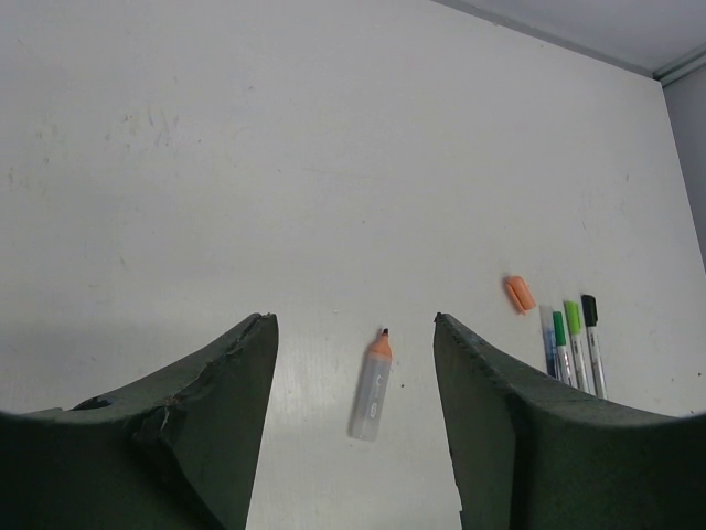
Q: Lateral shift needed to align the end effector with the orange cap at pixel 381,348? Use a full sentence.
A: The left/right gap between the gripper fingers and the orange cap at pixel 381,348 measures 0.024 meters to the right.
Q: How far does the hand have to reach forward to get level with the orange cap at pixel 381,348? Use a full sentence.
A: Along the tool axis, the orange cap at pixel 381,348 sits beyond the tool tip by 0.122 meters.
